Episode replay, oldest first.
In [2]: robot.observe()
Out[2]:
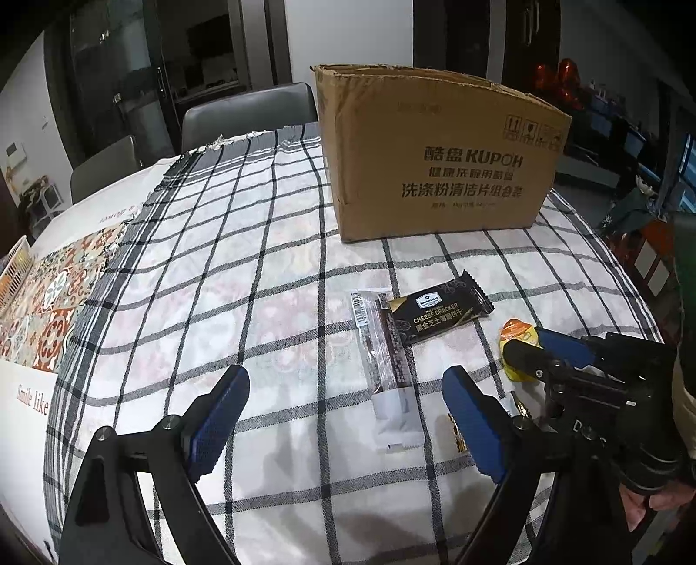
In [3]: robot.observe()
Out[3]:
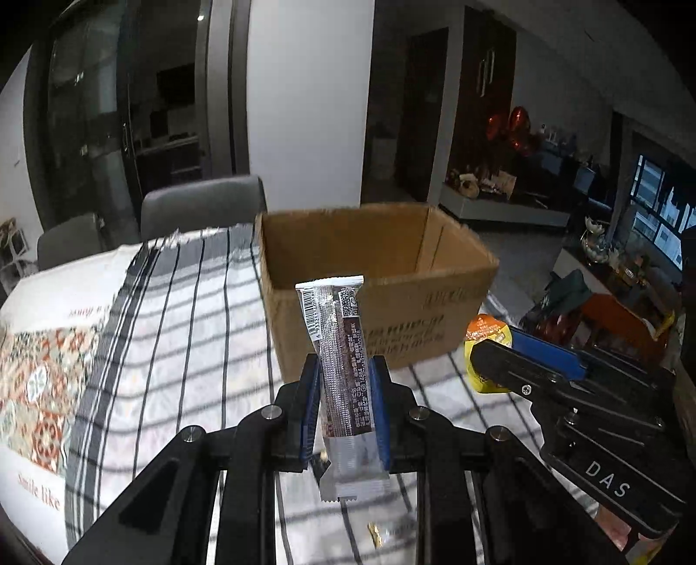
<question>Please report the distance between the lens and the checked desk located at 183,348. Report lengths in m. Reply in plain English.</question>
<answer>That's 0.322 meters.</answer>
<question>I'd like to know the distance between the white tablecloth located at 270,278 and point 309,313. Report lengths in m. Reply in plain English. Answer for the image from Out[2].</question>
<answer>Around 0.053 meters.</answer>
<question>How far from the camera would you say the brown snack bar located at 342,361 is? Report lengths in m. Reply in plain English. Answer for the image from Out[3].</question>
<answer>0.111 meters or so.</answer>
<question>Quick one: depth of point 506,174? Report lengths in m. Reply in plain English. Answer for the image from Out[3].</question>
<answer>It's roughly 2.063 meters from the lens.</answer>
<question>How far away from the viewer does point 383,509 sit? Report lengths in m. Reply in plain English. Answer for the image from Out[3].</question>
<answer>I'd say 0.192 meters.</answer>
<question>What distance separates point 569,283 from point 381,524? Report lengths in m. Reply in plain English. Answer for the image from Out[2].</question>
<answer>0.273 meters</answer>
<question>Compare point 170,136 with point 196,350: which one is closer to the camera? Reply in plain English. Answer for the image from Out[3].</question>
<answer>Point 196,350 is nearer the lens.</answer>
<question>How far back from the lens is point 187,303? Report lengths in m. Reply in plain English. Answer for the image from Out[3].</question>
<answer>Looks like 0.391 meters.</answer>
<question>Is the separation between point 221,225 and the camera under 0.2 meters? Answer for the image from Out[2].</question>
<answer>No.</answer>
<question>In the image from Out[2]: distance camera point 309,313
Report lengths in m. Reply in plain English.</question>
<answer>Roughly 0.199 meters from the viewpoint.</answer>
